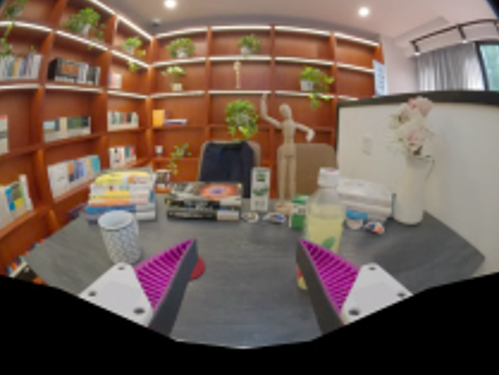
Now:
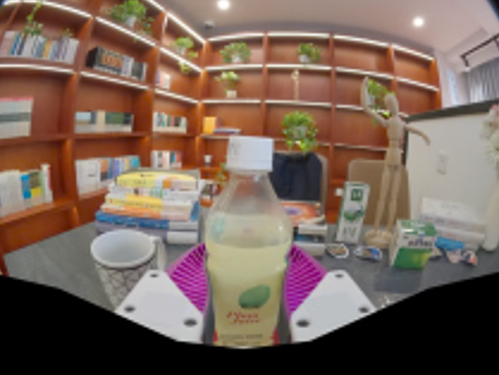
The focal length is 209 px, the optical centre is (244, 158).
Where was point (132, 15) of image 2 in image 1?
[87, 24]
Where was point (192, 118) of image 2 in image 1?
[142, 112]
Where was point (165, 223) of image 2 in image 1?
[133, 207]
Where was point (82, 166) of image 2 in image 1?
[52, 171]
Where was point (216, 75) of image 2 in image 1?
[162, 70]
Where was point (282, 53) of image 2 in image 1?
[225, 46]
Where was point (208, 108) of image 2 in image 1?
[157, 102]
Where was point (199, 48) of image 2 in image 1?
[146, 46]
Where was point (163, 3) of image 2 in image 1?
[114, 7]
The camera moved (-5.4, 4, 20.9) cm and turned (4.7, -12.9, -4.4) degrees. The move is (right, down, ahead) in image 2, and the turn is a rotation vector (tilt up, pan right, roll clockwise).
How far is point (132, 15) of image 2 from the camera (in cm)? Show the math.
Same point in image 1: (87, 24)
Lens distortion: too large to triangulate
Estimated depth ≈ 119.1 cm
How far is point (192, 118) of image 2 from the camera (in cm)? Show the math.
Same point in image 1: (142, 112)
Lens distortion: too large to triangulate
Estimated depth ≈ 268.8 cm
